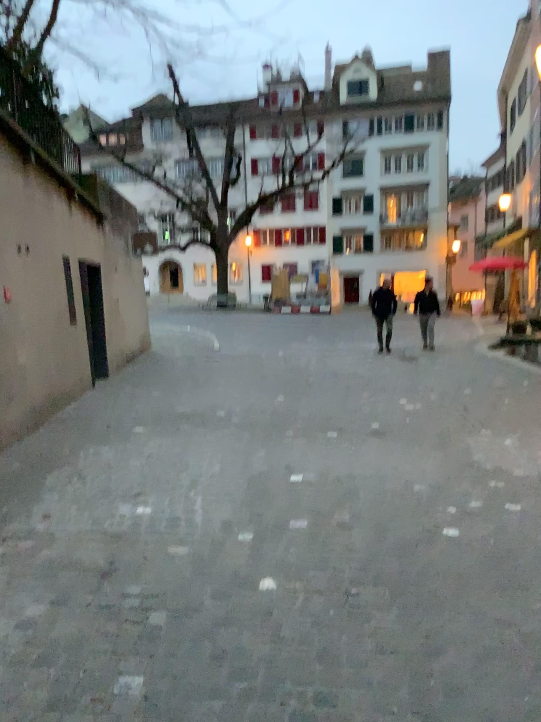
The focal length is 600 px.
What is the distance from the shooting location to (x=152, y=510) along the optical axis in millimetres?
3668

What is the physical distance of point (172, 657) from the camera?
2.22 metres

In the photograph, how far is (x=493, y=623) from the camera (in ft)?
7.99

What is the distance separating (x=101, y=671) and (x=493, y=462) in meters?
3.33

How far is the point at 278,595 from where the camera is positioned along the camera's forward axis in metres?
2.67

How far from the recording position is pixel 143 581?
9.13 feet

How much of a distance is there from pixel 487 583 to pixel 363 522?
87 centimetres

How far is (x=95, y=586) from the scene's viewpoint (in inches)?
108

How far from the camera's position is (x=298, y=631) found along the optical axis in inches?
94.1

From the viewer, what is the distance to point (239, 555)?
3.06 m

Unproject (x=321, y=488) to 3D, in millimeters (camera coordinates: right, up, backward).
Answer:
(355, -920, -4090)

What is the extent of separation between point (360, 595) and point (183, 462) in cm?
228

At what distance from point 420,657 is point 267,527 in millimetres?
1333

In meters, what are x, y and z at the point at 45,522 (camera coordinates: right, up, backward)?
(-1.31, -0.99, -3.50)

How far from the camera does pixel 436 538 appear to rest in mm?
3244

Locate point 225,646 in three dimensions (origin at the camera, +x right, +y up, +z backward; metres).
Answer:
(-0.17, -1.12, -2.30)
